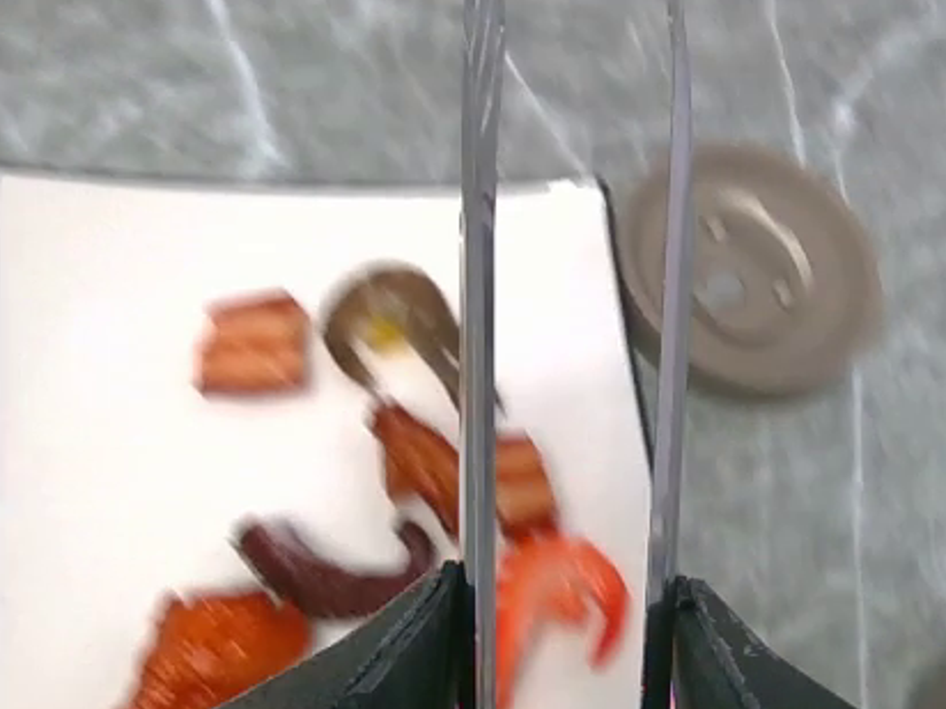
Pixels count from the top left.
Query: Which edge of the image, right or left, is the gripper closer to than the greyish-brown lid at (786, 287) is?
Result: left
Query: Is a small leftward camera yaw a good way to centre the greyish-brown lid at (786, 287)?
Result: no
